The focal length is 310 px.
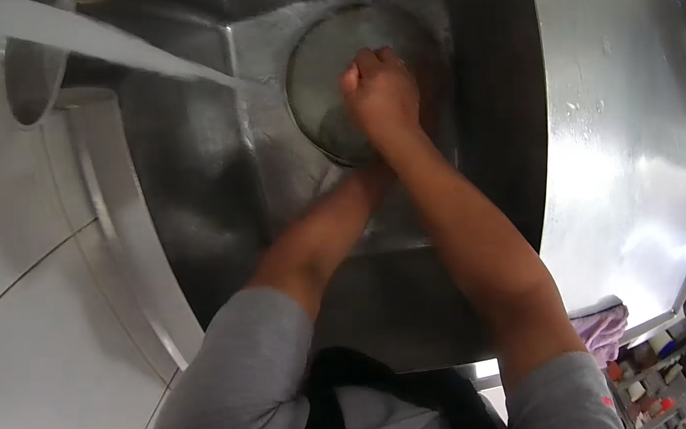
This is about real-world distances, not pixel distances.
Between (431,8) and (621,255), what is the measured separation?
1.565 feet

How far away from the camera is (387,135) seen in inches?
12.46

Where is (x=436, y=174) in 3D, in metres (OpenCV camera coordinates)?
(0.091, -0.039, 0.292)

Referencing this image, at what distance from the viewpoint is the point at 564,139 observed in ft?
0.728

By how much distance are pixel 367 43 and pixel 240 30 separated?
0.235 meters

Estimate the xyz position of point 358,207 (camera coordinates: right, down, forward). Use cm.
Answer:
(1.9, -0.9, 39.6)

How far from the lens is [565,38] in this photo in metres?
0.181

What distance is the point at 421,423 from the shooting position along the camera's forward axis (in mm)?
185

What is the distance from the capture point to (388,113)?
1.027 ft

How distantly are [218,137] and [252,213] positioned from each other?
0.159 metres

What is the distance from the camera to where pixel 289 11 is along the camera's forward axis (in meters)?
0.452

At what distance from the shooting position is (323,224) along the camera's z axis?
34.4 cm

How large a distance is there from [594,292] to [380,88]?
0.370 m

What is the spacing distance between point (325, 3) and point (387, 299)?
0.586 metres

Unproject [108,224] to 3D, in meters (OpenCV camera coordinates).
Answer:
(-0.292, 0.018, 0.303)

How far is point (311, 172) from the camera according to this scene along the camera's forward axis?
634mm

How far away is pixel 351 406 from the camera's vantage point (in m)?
0.198
